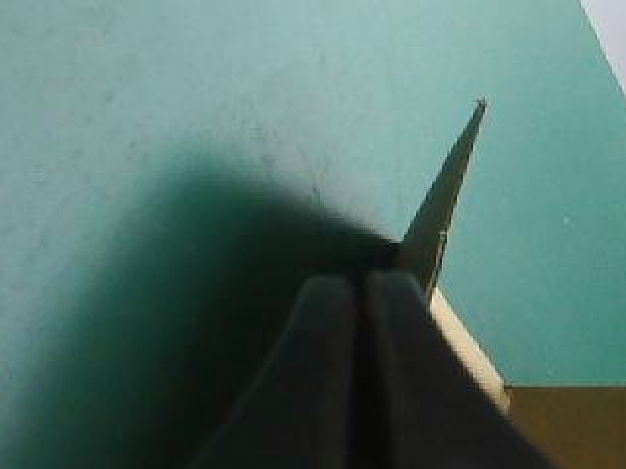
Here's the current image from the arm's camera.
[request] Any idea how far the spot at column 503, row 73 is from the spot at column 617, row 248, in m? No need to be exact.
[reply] 0.18 m
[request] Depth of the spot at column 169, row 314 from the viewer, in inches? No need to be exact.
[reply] 12 in
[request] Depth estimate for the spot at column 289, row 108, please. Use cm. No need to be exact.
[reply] 36 cm
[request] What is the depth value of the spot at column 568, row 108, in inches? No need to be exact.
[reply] 24 in
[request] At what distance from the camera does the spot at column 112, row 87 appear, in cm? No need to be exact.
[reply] 29 cm
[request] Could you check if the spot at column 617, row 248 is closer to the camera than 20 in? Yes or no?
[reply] no
